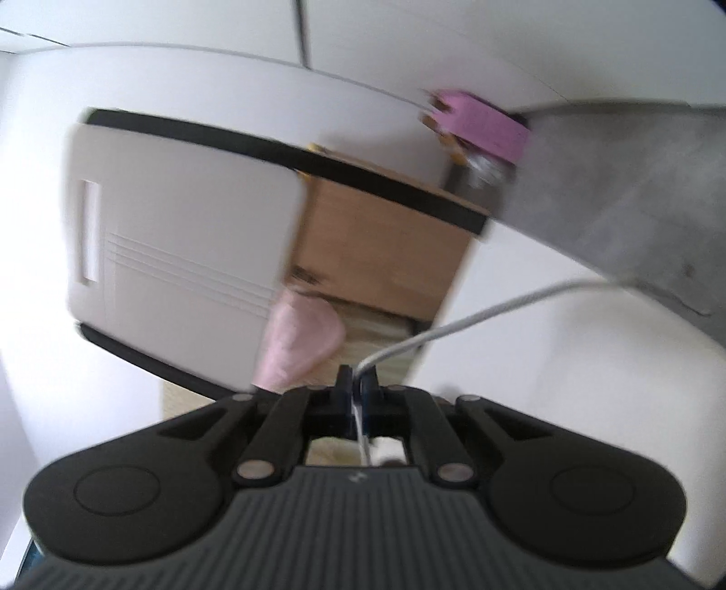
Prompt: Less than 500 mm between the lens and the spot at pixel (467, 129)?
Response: Nope

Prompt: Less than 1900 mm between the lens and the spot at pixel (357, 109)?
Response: Yep

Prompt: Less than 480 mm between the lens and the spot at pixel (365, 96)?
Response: Nope

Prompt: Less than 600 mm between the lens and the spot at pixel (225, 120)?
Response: Nope

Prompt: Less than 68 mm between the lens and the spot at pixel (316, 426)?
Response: Nope

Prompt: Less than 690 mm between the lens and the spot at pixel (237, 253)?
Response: Yep

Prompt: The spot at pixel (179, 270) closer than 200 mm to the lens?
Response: Nope

